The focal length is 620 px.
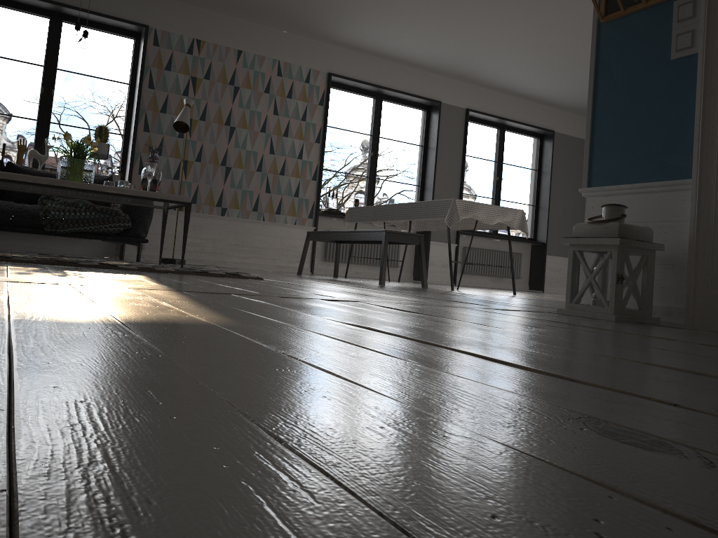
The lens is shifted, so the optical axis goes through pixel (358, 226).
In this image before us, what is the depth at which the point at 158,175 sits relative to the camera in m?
4.63

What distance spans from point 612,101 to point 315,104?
215 inches

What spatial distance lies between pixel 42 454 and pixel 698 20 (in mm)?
2903

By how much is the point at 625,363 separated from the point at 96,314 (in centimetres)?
90

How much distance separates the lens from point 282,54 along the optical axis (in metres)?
7.77

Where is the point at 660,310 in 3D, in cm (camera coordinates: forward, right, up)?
(257, 125, -35)

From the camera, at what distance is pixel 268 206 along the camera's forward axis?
7.65 metres

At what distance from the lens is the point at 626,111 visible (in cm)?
284

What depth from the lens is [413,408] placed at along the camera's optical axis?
1.78ft

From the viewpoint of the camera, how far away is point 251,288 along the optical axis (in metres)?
2.46

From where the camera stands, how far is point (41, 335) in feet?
2.57

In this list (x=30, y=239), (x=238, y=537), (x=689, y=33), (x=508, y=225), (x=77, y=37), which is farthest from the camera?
(x=30, y=239)

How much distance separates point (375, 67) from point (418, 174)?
5.50ft

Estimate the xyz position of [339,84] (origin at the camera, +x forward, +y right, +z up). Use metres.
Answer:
(8.39, -0.26, 1.93)

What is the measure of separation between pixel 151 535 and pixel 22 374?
354 millimetres

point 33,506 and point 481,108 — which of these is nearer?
point 33,506

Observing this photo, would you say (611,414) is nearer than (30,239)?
Yes

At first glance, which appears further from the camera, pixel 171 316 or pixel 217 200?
pixel 217 200

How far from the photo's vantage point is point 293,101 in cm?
784

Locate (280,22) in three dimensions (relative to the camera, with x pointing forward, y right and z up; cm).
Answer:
(749, -95, 247)

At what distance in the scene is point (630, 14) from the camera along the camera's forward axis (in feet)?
9.46

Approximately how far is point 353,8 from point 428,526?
7113mm

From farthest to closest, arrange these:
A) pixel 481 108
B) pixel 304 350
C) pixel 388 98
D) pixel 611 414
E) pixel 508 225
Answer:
pixel 481 108, pixel 388 98, pixel 508 225, pixel 304 350, pixel 611 414
